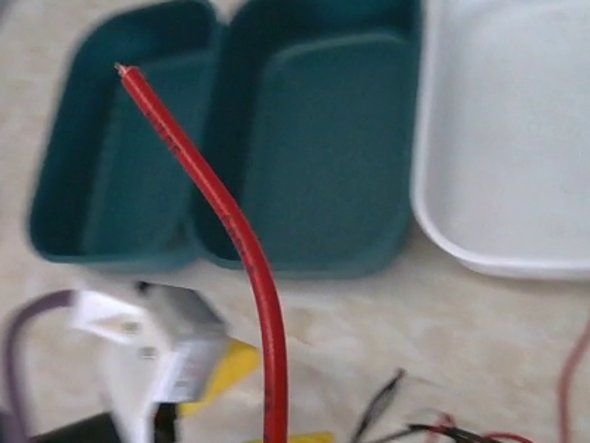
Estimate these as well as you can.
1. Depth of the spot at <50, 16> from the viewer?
roughly 687 mm
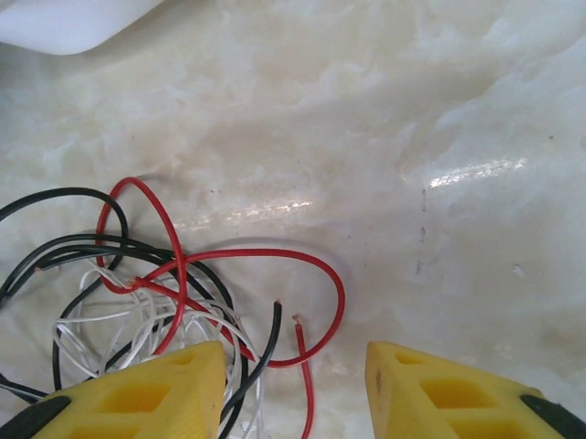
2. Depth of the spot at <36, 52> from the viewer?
roughly 181 mm
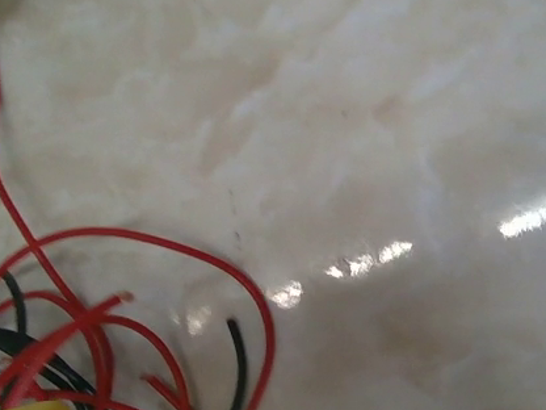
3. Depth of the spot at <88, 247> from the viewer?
roughly 220 mm
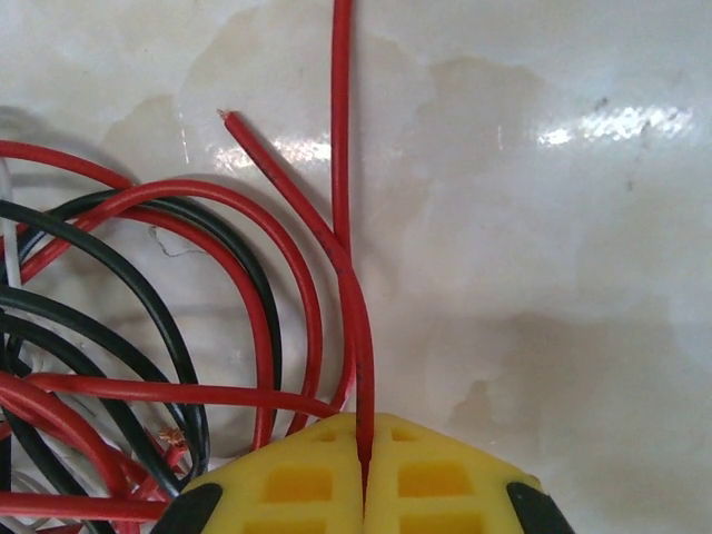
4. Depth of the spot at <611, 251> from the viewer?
roughly 80 mm
